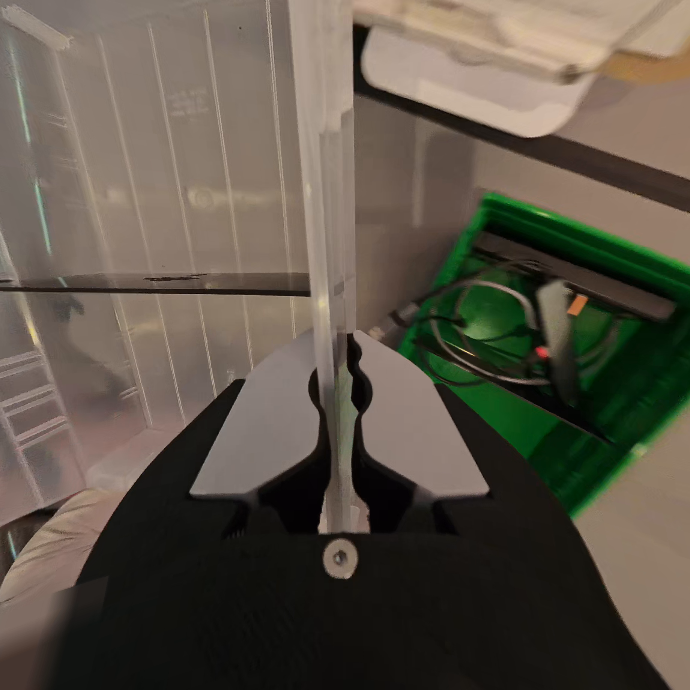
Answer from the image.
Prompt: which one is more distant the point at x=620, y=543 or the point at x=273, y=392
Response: The point at x=620, y=543 is the more distant one.

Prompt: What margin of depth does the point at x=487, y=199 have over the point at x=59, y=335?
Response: By about 4.8 cm.

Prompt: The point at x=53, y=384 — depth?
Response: About 19.8 cm.

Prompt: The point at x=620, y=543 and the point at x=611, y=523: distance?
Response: approx 2.6 cm

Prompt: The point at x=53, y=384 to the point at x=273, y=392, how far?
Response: approx 20.0 cm

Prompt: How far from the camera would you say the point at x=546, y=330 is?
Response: Roughly 27.8 cm from the viewpoint.

